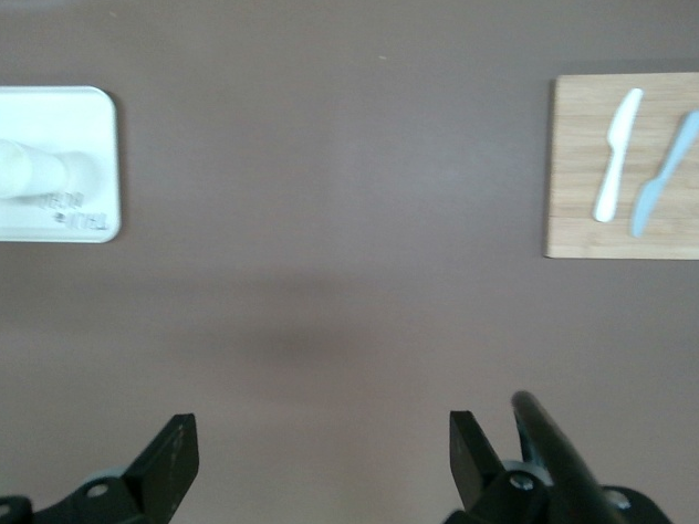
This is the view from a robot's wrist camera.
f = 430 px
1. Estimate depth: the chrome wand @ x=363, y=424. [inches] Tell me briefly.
The camera can't see the chrome wand from here.
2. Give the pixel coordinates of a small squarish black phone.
I can't find the small squarish black phone in this picture.
